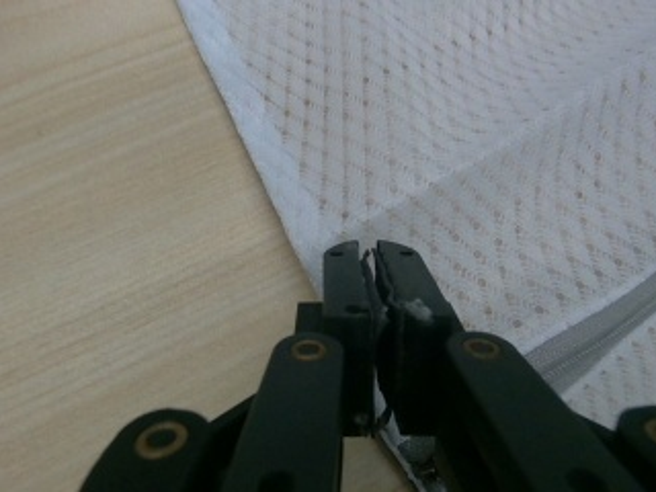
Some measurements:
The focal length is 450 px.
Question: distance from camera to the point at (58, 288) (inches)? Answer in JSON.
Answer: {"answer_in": 4.6}

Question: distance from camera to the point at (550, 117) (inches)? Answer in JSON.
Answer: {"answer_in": 5.6}

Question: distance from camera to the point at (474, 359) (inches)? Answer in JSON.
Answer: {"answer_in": 2.6}

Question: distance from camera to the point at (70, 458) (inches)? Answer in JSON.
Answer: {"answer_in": 4.1}

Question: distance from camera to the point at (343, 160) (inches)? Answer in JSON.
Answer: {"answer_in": 5.1}

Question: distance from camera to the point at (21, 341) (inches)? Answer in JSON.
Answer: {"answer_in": 4.4}

